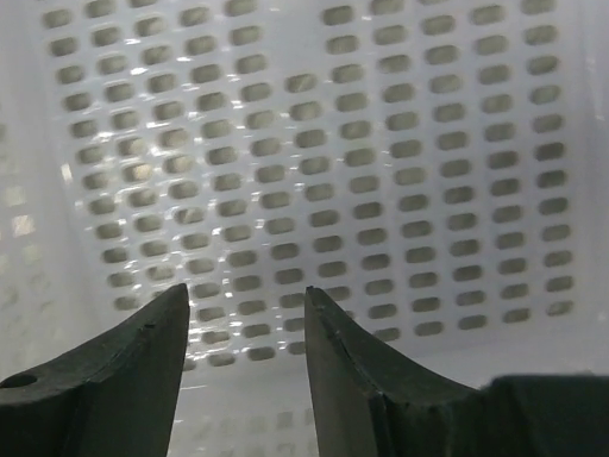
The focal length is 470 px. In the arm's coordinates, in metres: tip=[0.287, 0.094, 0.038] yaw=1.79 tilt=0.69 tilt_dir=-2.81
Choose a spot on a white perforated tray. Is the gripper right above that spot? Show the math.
White perforated tray: pixel (390, 133)
Where the gripper would land: (256, 273)
Offset right in the image ≈ 0.047 m
Offset up in the image ≈ 0.052 m
Image right, in the arm's axes = (cos(yaw), sin(yaw)) = (cos(1.79), sin(1.79)) = (-0.217, 0.976)
Image up, in the arm's axes = (-sin(yaw), cos(yaw)) = (-0.976, -0.217)
Move = offset right × image right + offset up × image up = 0.047 × (-0.217, 0.976) + 0.052 × (-0.976, -0.217) = (-0.061, 0.035) m
Target = tip + move = (0.287, 0.094) + (-0.061, 0.035) = (0.226, 0.129) m
Length of the move = √((-0.061)² + 0.035²) = 0.070 m
Lined up (within 0.02 m)? 0.070 ≥ 0.02, so no
